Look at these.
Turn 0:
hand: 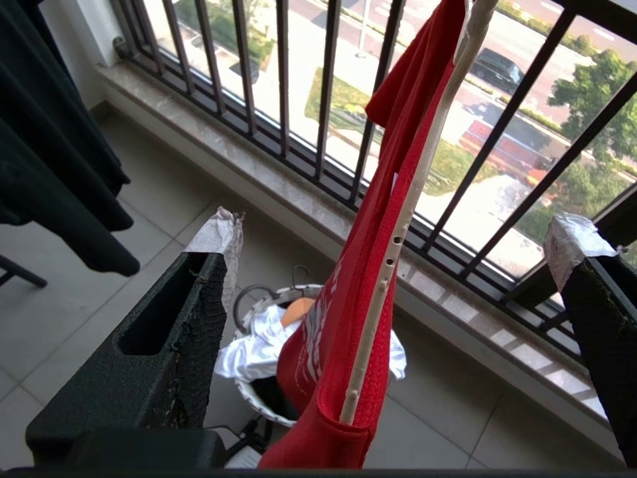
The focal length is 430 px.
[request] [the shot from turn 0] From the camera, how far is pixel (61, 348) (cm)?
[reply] Around 124.8 cm.
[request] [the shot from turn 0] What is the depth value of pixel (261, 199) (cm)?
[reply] Around 127.0 cm.
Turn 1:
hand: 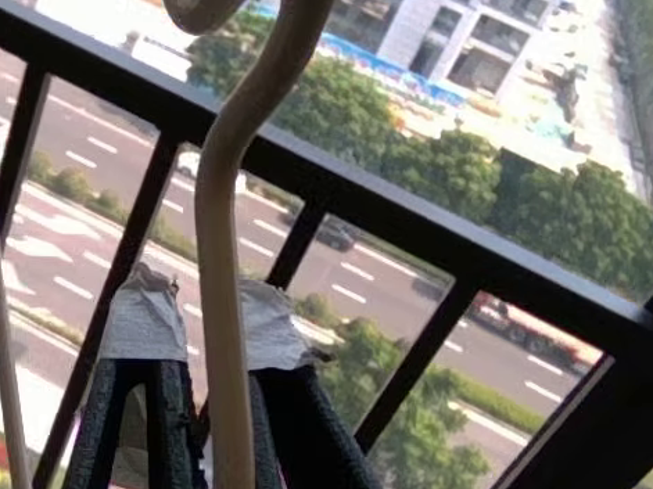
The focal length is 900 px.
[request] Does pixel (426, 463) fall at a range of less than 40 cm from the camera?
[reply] No.
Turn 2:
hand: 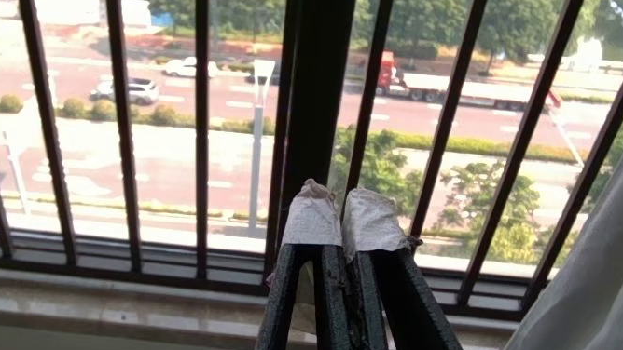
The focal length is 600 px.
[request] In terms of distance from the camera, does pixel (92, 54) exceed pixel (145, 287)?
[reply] No.
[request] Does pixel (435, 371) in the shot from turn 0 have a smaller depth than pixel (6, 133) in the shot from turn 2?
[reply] No.
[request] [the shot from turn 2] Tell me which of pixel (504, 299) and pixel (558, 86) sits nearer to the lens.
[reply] Pixel (558, 86).
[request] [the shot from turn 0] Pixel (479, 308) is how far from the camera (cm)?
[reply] Around 102.8 cm.
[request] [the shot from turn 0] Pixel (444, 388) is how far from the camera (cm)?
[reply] Around 112.2 cm.
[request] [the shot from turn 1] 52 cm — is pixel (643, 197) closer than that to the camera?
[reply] No.
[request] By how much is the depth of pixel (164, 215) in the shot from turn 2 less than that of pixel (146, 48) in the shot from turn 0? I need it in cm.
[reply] 28.9 cm.
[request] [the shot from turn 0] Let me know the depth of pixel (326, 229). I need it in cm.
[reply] Around 115.9 cm.
